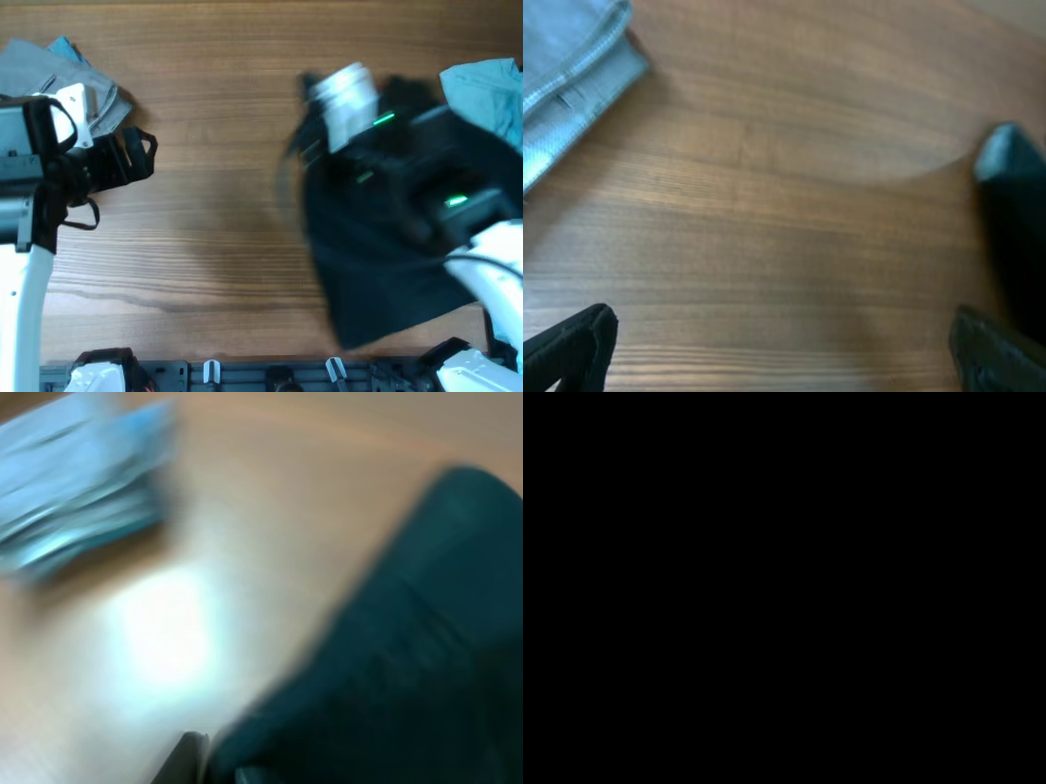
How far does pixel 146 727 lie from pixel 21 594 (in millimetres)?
250

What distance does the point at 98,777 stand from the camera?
37.2cm

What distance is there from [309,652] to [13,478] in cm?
36.1

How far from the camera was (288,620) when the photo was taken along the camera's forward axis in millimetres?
425

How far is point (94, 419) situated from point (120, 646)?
0.875 ft

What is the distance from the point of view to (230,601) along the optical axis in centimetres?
44.7

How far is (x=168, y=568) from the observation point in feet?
1.587

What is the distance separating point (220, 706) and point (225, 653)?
52 millimetres

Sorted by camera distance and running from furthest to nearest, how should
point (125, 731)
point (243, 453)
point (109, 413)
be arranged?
point (243, 453) > point (109, 413) > point (125, 731)

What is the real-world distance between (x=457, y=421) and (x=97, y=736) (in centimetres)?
51.5

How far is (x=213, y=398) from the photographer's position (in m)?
0.639

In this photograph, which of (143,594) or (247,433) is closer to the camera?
(143,594)

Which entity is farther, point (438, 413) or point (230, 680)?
point (438, 413)

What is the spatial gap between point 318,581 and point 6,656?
35.6 cm

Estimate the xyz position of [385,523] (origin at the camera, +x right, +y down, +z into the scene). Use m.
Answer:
(0.129, -0.067, 0.467)

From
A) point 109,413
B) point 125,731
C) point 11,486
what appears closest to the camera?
point 125,731

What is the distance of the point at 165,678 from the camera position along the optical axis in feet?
1.353

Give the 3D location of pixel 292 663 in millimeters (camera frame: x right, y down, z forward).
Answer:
(27, 69, 401)

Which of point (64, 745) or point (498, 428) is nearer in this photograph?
point (64, 745)

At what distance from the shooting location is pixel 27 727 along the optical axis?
40.7cm

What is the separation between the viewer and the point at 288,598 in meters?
0.438

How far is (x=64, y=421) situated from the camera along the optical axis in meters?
0.484

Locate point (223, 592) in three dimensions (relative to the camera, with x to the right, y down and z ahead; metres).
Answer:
(-0.042, 0.005, 0.455)
